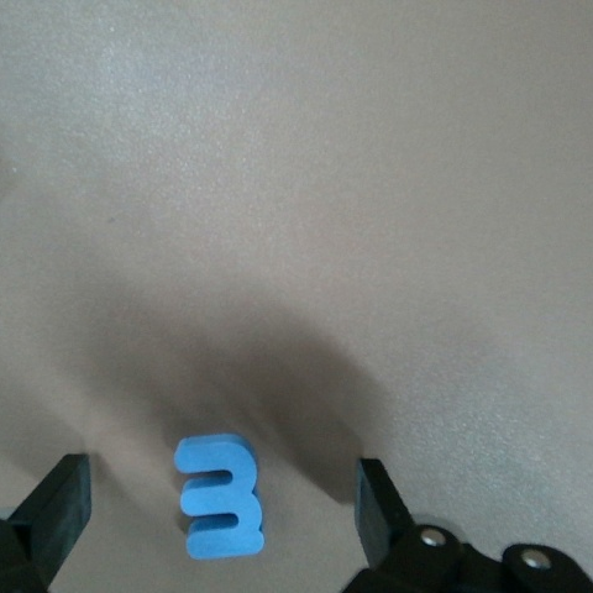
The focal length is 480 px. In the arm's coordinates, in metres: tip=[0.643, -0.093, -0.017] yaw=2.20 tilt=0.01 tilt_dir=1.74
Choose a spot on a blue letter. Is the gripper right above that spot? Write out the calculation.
Blue letter: pixel (221, 498)
Spot straight below the gripper: (223, 482)
Gap right in the image ≈ 0.001 m
Gap up in the image ≈ 0.004 m
Image right, in the arm's axes = (cos(yaw), sin(yaw)) = (cos(2.20), sin(2.20)) = (-0.589, 0.808)
Image up, in the arm's axes = (-sin(yaw), cos(yaw)) = (-0.808, -0.589)
Move = gap right × image right + gap up × image up = 0.001 × (-0.589, 0.808) + 0.004 × (-0.808, -0.589) = (-0.004, -0.002) m
Target = tip + move = (0.643, -0.093) + (-0.004, -0.002) = (0.639, -0.095) m
Length of the move = √((-0.004)² + (-0.002)²) = 0.004 m
Lined up (within 0.02 m)? 0.004 < 0.02, so yes
